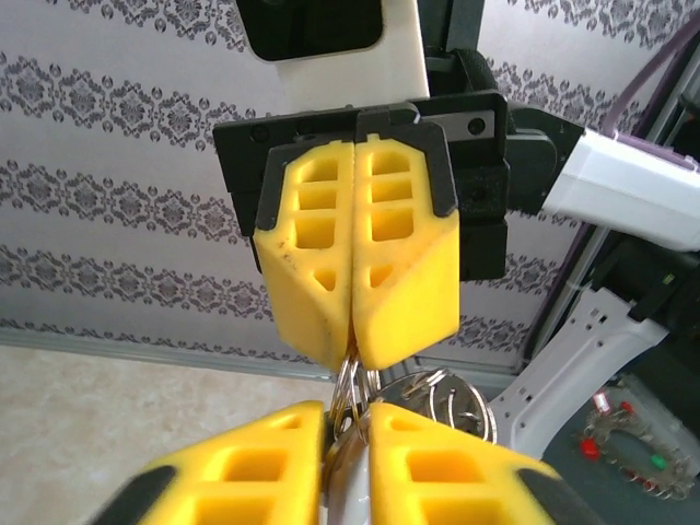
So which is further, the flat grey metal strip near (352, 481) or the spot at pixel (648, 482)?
spot at pixel (648, 482)

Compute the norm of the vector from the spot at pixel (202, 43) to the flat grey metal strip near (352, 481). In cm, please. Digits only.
56.3

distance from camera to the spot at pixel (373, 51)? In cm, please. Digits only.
13.5

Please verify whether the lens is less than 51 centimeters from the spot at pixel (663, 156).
yes

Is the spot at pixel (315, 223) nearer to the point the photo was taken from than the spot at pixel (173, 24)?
yes

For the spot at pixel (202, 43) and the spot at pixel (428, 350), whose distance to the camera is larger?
spot at pixel (428, 350)

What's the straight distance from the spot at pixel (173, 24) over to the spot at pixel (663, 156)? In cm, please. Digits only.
52.5

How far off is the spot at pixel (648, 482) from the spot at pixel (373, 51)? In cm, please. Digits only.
79.7

